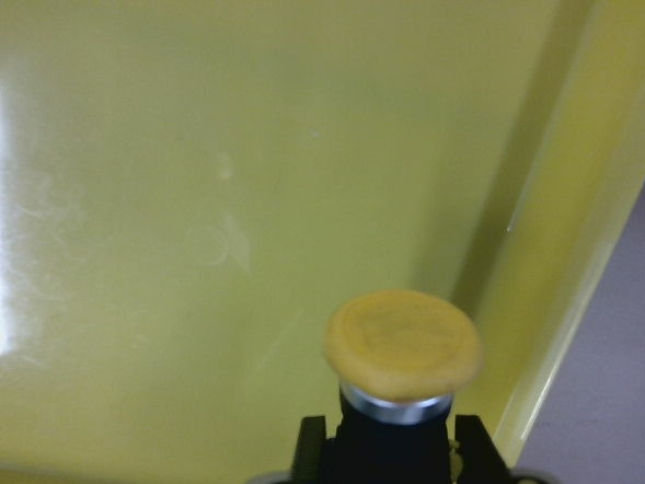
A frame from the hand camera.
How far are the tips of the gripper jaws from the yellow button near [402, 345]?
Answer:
Approximately 50 mm
